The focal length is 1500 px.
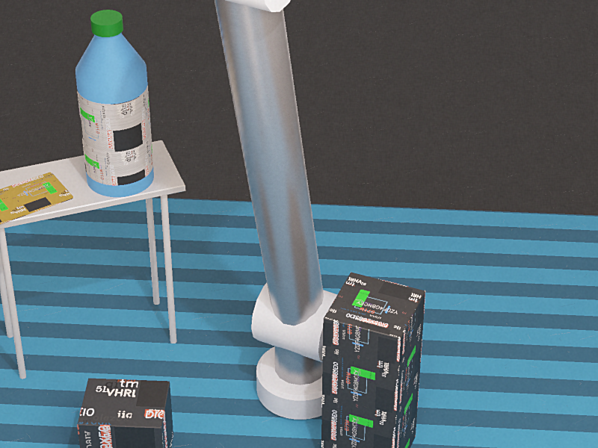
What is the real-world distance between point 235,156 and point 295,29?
0.61m

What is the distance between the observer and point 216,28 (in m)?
3.96

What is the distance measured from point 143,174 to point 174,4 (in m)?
2.62

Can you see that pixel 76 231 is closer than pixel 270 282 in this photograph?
No

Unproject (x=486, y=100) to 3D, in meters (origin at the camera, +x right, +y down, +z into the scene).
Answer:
(0.463, -0.305, 3.686)

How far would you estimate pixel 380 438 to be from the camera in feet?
4.77

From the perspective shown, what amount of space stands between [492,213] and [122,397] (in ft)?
1.92

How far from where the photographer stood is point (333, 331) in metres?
1.39

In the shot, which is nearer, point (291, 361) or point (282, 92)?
point (282, 92)

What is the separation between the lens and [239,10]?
118.5 cm

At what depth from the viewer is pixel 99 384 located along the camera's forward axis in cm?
149.1

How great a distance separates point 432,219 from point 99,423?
56.3cm

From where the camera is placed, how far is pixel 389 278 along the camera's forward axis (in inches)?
68.72

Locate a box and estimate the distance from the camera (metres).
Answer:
(371,364), 1.400 metres

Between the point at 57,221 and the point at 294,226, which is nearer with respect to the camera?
the point at 294,226

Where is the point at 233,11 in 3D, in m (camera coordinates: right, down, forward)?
(-0.052, -0.169, 1.189)

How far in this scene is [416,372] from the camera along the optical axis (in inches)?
57.90

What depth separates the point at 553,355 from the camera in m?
1.64
